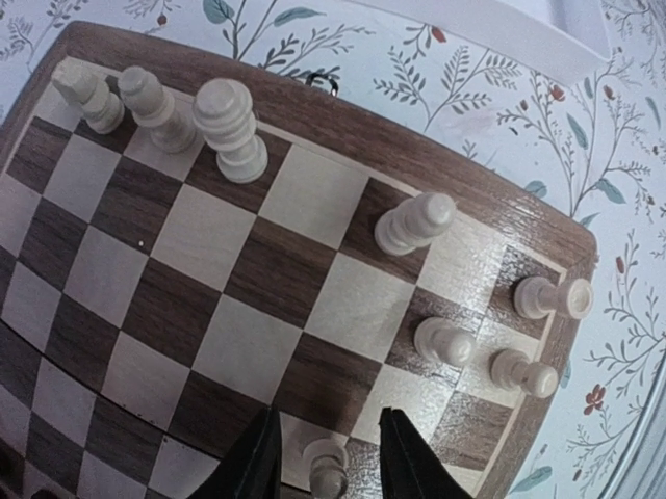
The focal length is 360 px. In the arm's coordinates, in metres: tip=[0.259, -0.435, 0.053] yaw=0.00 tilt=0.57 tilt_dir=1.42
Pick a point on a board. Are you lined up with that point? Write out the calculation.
Board: pixel (177, 298)
Going straight down, the gripper lands at: (325, 400)
Gap right in the picture ~ -0.052 m
Gap up in the picture ~ 0.035 m
Picture right, in the arm's axes = (cos(yaw), sin(yaw)) = (cos(0.00), sin(0.00)) = (1.000, 0.000)
Picture up, in the arm's axes = (-sin(yaw), cos(yaw)) = (0.000, 1.000)
Move = gap right * picture right + gap up * picture up = -0.052 * (1.000, 0.000) + 0.035 * (0.000, 1.000) = (-0.052, 0.035) m
Target = tip + move = (0.259, -0.435) + (-0.052, 0.035) = (0.207, -0.400) m
Length of the move = sqrt((-0.052)**2 + 0.035**2) = 0.063 m
Lined up (within 0.02 m)? 0.063 >= 0.02, so no
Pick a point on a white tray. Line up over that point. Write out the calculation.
White tray: pixel (556, 36)
Going straight down, the gripper lands at: (325, 400)
Gap right in the picture ~ 0.120 m
Gap up in the picture ~ 0.162 m
Picture right, in the arm's axes = (cos(yaw), sin(yaw)) = (cos(0.00), sin(0.00)) = (1.000, 0.000)
Picture up, in the arm's axes = (-sin(yaw), cos(yaw)) = (0.000, 1.000)
Move = gap right * picture right + gap up * picture up = 0.120 * (1.000, 0.000) + 0.162 * (0.000, 1.000) = (0.120, 0.162) m
Target = tip + move = (0.259, -0.435) + (0.120, 0.162) = (0.379, -0.273) m
Length of the move = sqrt(0.120**2 + 0.162**2) = 0.202 m
Lined up before moving (within 0.02 m)? 0.202 >= 0.02, so no
